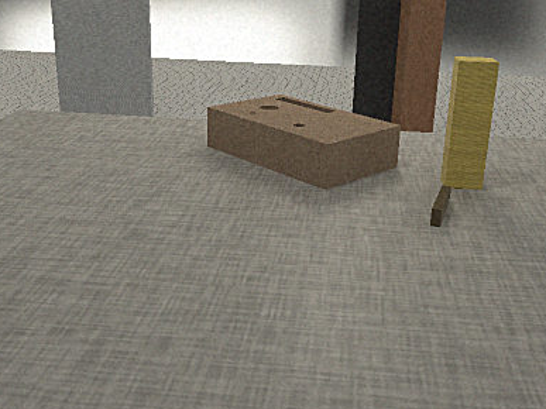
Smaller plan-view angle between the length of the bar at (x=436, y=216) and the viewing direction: 20 deg
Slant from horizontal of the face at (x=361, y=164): 90 deg
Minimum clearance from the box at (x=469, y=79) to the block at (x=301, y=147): 63 mm
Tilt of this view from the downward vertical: 69 deg
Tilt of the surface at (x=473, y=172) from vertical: 0 deg
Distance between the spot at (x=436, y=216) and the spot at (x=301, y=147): 185 mm
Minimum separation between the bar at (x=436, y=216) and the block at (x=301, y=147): 104 mm
